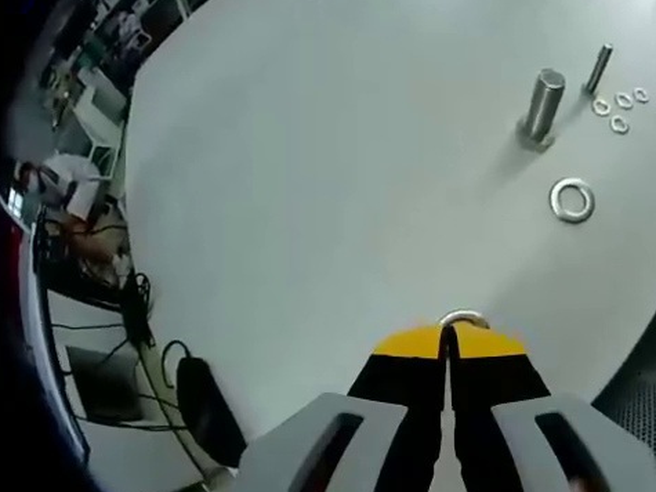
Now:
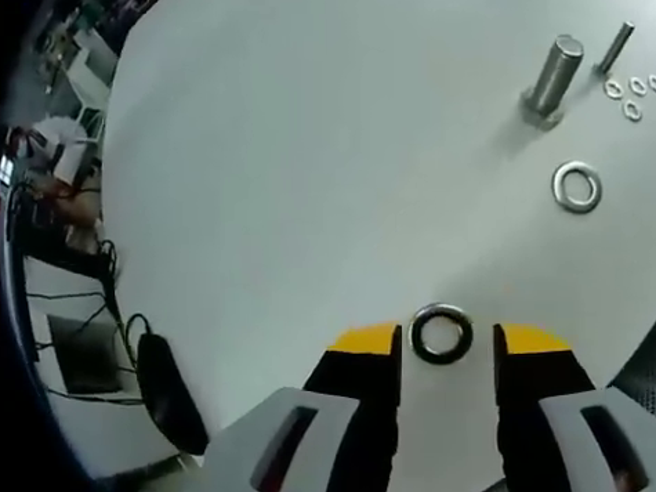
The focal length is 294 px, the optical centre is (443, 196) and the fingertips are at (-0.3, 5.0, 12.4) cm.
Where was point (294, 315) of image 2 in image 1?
[326, 334]
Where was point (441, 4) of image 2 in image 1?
[436, 40]
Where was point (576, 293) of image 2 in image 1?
[577, 295]
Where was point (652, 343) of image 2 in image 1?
out of view
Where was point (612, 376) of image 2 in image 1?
[611, 376]
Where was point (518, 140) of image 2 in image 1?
[517, 164]
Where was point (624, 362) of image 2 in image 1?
[622, 361]
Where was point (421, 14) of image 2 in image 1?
[420, 52]
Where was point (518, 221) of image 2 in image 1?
[521, 236]
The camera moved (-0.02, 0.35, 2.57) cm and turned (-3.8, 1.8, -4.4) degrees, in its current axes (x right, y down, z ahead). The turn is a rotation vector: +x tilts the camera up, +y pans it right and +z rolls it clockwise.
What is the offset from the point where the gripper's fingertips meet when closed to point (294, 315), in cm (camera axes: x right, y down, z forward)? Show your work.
Match in image 1: (326, 334)
Lens distortion: too large to triangulate
Estimated depth: about 15.6 cm
Right of the camera: about -9.3 cm
Down from the camera: about 7.5 cm
From the fingertips = (right, down, depth) - fingertips = (-9.3, 7.5, 15.6) - (-0.3, 5.0, 12.4) = (-9.0, 2.5, 3.2) cm
Would the fingertips close on that exact spot? no
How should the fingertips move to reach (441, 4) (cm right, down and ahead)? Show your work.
Match in image 1: (436, 40)
Lens distortion: too large to triangulate
Estimated depth: about 24.0 cm
Right of the camera: about -0.2 cm
Down from the camera: about -18.5 cm
From the fingertips = (right, down, depth) - fingertips = (-0.2, -18.5, 24.0) - (-0.3, 5.0, 12.4) = (0.1, -23.5, 11.6) cm
Would the fingertips close on that exact spot? no
